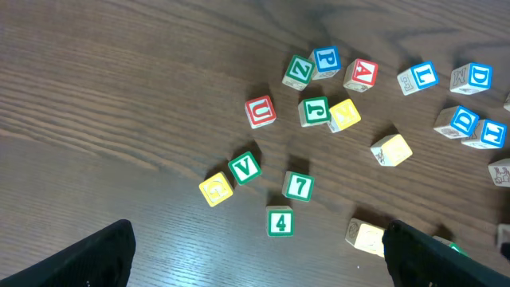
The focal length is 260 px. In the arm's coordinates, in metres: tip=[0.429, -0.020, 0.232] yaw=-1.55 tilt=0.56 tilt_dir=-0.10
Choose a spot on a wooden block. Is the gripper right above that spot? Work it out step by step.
Wooden block: pixel (472, 76)
Spot straight below the gripper: (242, 188)
Offset right in the picture ≈ 0.290 m
Offset up in the picture ≈ 0.143 m
Picture right, in the arm's axes = (cos(yaw), sin(yaw)) = (cos(-1.55), sin(-1.55)) = (0.021, -1.000)
Picture up, in the arm's axes = (-sin(yaw), cos(yaw)) = (1.000, 0.021)
Move = offset right × picture right + offset up × picture up = 0.290 × (0.021, -1.000) + 0.143 × (1.000, 0.021) = (0.149, -0.287) m
New position = tip + move = (0.429, -0.020) + (0.149, -0.287) = (0.578, -0.307) m
Length of the move = √(0.149² + (-0.287)²) = 0.323 m
Lined up (within 0.02 m)? 0.323 ≥ 0.02, so no
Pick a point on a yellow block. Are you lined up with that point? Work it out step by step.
Yellow block: pixel (346, 116)
Spot straight below the gripper: (242, 188)
Offset right in the picture ≈ 0.125 m
Offset up in the picture ≈ 0.087 m
Picture right, in the arm's axes = (cos(yaw), sin(yaw)) = (cos(-1.55), sin(-1.55)) = (0.021, -1.000)
Picture up, in the arm's axes = (-sin(yaw), cos(yaw)) = (1.000, 0.021)
Move = offset right × picture right + offset up × picture up = 0.125 × (0.021, -1.000) + 0.087 × (1.000, 0.021) = (0.090, -0.123) m
New position = tip + move = (0.429, -0.020) + (0.090, -0.123) = (0.519, -0.143) m
Length of the move = √(0.090² + (-0.123)²) = 0.152 m
Lined up (within 0.02 m)? 0.152 ≥ 0.02, so no
